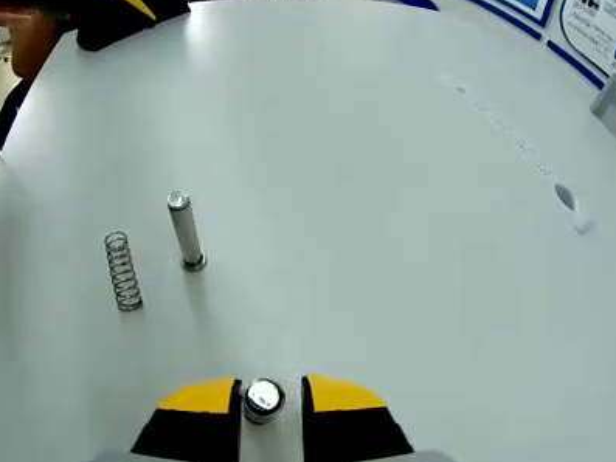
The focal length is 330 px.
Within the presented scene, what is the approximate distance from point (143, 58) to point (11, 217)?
0.29m

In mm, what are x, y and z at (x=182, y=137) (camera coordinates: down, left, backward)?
(-83, 109, -264)

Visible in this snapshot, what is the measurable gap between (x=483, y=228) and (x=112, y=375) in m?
0.28

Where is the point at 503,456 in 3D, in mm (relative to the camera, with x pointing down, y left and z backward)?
(138, -126, -139)

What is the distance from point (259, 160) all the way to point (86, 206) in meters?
0.14

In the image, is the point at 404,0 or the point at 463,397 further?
the point at 404,0

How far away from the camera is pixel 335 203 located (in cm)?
23.9

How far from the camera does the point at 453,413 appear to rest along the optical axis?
0.16 m

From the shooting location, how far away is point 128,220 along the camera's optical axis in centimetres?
20.5

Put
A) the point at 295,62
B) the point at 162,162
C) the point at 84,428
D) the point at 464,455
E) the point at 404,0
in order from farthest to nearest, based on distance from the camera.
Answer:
the point at 404,0, the point at 295,62, the point at 162,162, the point at 464,455, the point at 84,428

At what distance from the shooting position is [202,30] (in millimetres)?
438

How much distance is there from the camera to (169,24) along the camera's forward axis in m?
0.46

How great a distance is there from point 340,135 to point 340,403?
248 mm

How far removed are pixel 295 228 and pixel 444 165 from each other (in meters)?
0.17

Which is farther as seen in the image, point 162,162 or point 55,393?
point 162,162

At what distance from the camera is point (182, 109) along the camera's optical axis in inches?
11.44

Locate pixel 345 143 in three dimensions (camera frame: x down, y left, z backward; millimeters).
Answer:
(-78, -34, -285)

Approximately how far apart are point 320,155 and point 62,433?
0.896ft

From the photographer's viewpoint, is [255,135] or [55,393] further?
[255,135]

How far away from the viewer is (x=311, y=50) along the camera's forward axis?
412mm

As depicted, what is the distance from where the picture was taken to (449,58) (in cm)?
49.6

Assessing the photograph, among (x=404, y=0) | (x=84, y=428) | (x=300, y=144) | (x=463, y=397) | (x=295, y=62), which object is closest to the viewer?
(x=84, y=428)

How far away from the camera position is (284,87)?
334 millimetres
